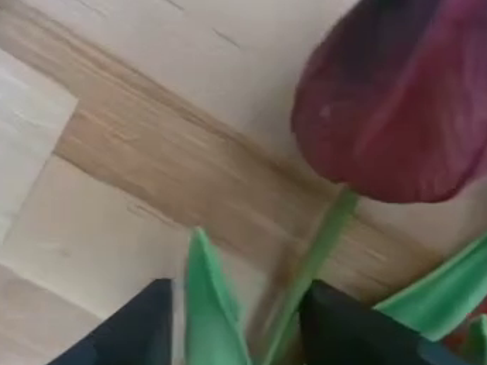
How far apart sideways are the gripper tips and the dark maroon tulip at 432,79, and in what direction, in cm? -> right 2.3 cm
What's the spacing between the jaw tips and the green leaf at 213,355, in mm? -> about 15 mm
